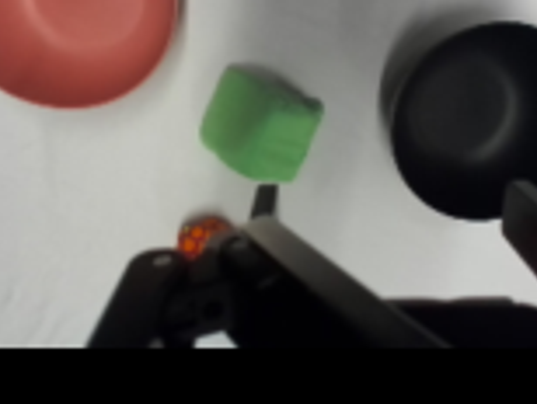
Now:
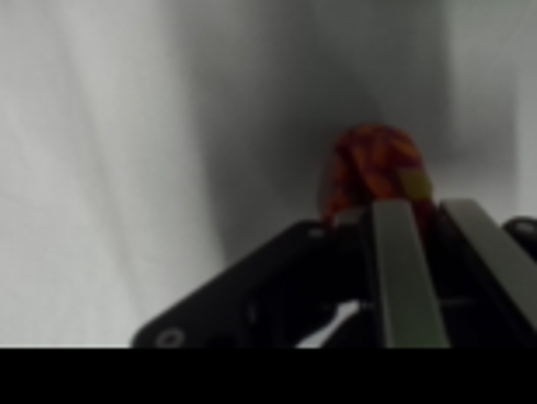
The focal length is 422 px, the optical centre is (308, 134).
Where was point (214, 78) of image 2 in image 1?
[149, 179]
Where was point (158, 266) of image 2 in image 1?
[106, 248]
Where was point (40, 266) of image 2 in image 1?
[51, 238]
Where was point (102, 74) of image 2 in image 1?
[103, 168]
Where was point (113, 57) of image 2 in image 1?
[109, 163]
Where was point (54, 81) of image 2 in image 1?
[81, 166]
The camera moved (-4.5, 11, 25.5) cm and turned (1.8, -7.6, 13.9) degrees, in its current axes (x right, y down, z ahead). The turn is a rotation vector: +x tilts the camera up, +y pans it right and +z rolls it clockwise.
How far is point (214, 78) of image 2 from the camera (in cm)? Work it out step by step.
Same point in image 1: (149, 179)
Lens distortion: small
Corrected for the turn = (149, 179) rotated by (-1.8, 7.6, -13.9) degrees = (225, 220)
Disparity in y = 220 - 78 = 142 px
Pixels from centre = 220 - 134 = 86 px
Depth = (focal length * move down - pixels from centre * move ahead) / disparity = (422 * 11 - 86 * 25.5) / 142 = (4642 - 2193) / 142 = 2449 / 142 = 17.2 cm
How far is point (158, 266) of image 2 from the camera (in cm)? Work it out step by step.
Same point in image 1: (106, 248)
Lens distortion: small
Corrected for the turn = (106, 248) rotated by (-1.8, 7.6, -13.9) degrees = (202, 294)
Disparity in x = 202 - 158 = 44 px
Pixels from centre = 202 - 308 = -106 px
Depth = (focal length * move right - pixels from centre * move ahead) / disparity = (422 * (-4.5) - (-106) * 25.5) / 44 = (-1899 - (-2703)) / 44 = 804 / 44 = 18.3 cm
